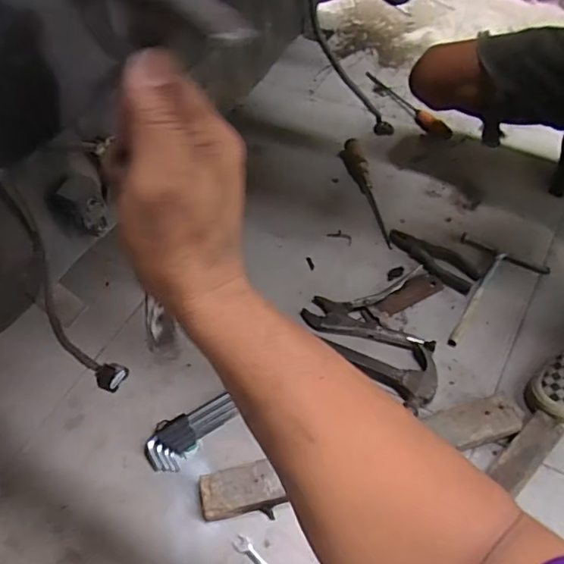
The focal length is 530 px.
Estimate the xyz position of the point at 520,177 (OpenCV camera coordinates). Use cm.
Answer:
(46.3, -20.3, 103.8)

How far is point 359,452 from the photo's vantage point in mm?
264

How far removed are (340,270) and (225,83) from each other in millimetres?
428

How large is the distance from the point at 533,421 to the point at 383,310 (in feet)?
0.90

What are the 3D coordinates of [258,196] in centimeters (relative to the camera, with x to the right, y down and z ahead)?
(-4.6, -16.9, 106.0)

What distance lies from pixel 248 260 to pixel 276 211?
124 mm

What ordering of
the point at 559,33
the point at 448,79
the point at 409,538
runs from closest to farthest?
1. the point at 409,538
2. the point at 559,33
3. the point at 448,79

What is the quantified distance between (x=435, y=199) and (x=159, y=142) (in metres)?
0.85

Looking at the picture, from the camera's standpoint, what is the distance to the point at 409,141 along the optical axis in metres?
1.10

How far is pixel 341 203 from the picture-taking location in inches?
40.65

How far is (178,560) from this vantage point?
2.354 feet

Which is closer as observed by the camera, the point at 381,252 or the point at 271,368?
the point at 271,368

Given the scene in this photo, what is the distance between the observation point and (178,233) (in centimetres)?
24.7

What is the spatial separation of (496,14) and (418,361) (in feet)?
3.18

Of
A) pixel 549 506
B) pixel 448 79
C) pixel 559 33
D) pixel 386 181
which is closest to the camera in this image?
pixel 549 506

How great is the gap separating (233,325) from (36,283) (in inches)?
11.82

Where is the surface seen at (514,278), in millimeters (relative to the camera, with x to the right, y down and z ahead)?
(391, -6, 899)

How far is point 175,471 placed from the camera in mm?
783

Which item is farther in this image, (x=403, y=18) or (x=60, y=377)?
(x=403, y=18)

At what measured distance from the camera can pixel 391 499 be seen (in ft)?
0.85

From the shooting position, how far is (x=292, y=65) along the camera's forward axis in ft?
4.21

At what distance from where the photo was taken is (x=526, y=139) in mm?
1083

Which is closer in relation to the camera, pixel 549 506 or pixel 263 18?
pixel 263 18
